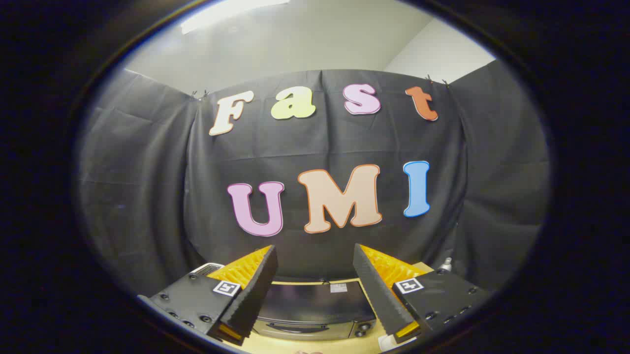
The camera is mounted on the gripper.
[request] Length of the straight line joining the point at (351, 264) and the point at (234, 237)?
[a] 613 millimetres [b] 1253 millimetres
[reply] [a] 613 millimetres
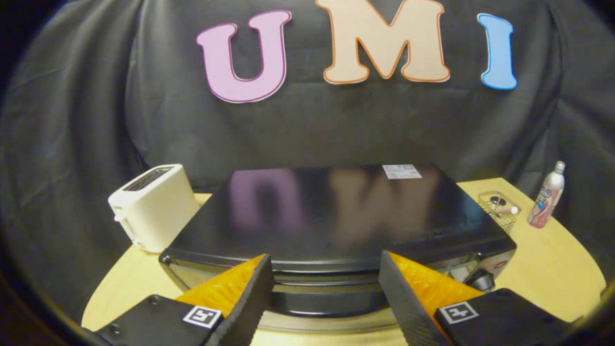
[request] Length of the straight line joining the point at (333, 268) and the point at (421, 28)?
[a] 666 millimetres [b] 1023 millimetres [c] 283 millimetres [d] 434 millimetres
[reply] [a] 666 millimetres
